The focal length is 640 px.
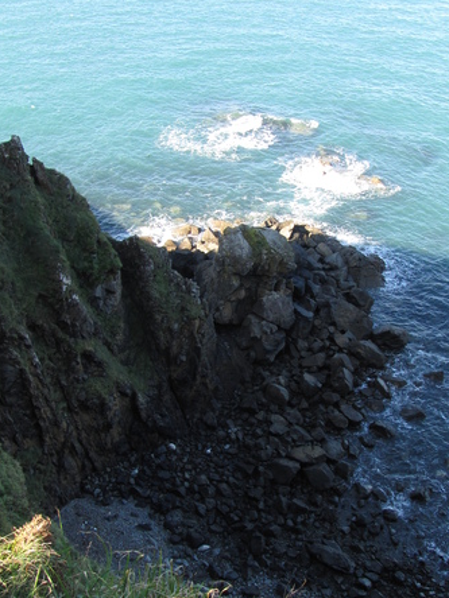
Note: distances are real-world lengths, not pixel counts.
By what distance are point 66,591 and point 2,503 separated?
1385cm

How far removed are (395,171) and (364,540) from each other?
144 feet

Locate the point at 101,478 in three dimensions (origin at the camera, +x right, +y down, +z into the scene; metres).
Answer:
(-5.66, 8.31, 29.31)

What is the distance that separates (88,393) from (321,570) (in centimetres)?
1290

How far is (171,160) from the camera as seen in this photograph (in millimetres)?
65023

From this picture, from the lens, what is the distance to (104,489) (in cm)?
2877

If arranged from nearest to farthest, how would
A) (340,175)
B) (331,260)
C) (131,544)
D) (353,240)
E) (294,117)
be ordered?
(131,544), (331,260), (353,240), (340,175), (294,117)

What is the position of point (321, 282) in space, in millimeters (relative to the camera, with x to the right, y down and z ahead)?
(6413, -1104, 41979)

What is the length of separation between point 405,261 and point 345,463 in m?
23.4

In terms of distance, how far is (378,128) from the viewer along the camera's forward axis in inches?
2779

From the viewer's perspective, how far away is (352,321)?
39.0m

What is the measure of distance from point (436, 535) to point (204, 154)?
47588mm

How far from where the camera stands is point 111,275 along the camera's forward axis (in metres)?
31.8

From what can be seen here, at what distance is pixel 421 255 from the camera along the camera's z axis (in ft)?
166

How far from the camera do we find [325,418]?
33.2 metres

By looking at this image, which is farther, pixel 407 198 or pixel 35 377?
pixel 407 198

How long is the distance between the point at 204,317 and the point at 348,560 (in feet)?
46.8

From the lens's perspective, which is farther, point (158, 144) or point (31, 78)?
point (31, 78)

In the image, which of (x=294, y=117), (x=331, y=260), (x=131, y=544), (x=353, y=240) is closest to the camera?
(x=131, y=544)

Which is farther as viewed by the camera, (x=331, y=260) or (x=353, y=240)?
(x=353, y=240)

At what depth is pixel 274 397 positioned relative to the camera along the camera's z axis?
33.7 m

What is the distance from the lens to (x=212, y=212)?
55.2m

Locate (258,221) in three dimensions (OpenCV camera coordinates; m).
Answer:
(2.81, -6.38, 53.08)
